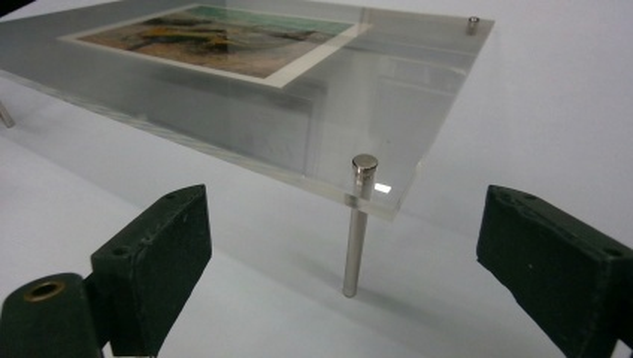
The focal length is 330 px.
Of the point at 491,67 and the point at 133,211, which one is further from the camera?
the point at 491,67

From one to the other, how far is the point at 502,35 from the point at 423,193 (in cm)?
16.9

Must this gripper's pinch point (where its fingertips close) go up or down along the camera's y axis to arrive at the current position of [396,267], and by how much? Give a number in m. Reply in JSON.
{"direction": "down", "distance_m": 0.032}

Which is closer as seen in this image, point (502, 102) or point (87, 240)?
point (87, 240)

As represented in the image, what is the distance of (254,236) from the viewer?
0.17 meters

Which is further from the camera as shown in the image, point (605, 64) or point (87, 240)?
point (605, 64)

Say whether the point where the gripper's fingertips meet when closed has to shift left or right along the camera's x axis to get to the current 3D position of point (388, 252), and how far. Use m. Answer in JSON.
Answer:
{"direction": "right", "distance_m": 0.026}

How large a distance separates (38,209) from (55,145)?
0.198ft

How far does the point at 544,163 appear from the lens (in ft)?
0.56

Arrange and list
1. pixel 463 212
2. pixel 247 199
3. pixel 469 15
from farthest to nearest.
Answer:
1. pixel 469 15
2. pixel 247 199
3. pixel 463 212

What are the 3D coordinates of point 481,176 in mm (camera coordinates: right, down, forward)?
(88, -2, 171)

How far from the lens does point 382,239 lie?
0.513 feet

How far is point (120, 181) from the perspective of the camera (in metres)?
0.20

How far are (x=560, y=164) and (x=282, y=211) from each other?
0.15 m

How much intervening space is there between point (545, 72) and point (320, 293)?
0.21m

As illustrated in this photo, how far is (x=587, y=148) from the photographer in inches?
6.85

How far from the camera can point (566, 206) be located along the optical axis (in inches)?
6.10

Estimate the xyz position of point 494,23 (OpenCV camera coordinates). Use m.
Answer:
(0.146, -0.127, 0.260)

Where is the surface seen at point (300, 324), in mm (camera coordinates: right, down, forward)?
(-6, 61, 137)

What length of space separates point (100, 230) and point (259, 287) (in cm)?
10.2

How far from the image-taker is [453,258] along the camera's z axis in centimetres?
14.6

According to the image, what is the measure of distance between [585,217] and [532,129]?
60mm

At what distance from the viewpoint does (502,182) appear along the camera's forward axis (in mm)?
168

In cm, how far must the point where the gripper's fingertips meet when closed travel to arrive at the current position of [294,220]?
6.2

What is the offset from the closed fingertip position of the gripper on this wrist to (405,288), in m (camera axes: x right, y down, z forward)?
(0.030, 0.039, 0.029)

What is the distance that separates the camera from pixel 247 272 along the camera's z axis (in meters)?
0.15

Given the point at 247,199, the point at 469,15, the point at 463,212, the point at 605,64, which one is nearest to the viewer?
the point at 463,212
